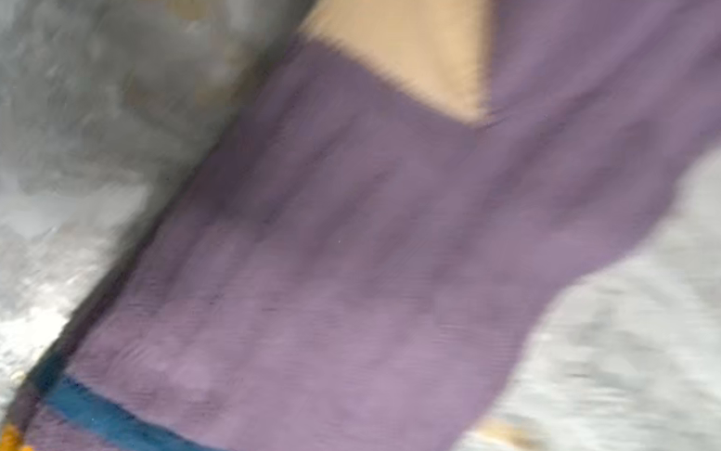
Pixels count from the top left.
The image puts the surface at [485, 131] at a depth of 0.15 meters.
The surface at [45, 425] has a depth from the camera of 0.13 meters.
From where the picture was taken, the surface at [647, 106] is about 0.17 meters away.
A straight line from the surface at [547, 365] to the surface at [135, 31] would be 0.14 meters long.
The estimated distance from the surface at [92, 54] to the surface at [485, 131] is 0.09 meters.
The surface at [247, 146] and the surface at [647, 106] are 0.10 meters apart.
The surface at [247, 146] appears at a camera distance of 0.14 meters.
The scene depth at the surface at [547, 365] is 0.19 meters.
